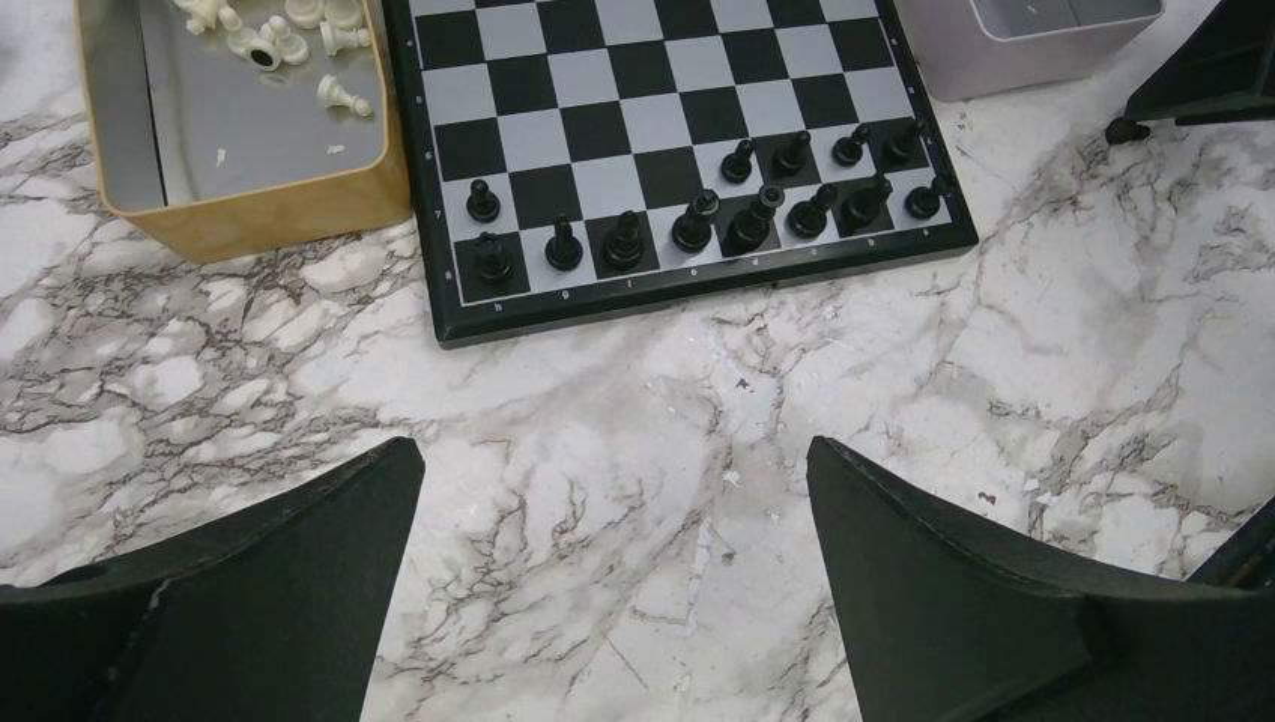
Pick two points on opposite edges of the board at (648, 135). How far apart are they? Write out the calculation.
Real span ≈ 27.8 cm
Endpoints: (411, 174), (923, 91)
Apparent span = √((923 − 411)² + (174 − 91)²) = 519 px
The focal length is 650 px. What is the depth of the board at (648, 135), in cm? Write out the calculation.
Depth = focal length × real span ÷ apparent span = 650 × 27.8 ÷ 519 = 34.8 cm
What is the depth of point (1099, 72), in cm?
39.8
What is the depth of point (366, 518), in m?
0.118
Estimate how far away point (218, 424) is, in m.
0.294
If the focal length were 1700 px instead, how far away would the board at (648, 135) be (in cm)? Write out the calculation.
Depth = focal length × real span ÷ apparent span = 1700 × 27.8 ÷ 519 = 91.1 cm
